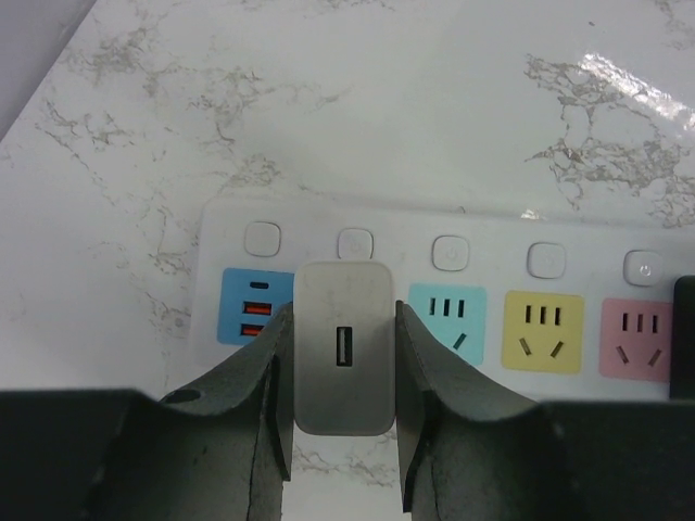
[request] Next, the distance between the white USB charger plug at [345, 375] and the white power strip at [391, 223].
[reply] about 10.9 centimeters
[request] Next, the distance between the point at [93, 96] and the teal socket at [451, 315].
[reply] about 22.6 centimeters
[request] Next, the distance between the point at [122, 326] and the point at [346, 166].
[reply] about 14.5 centimeters
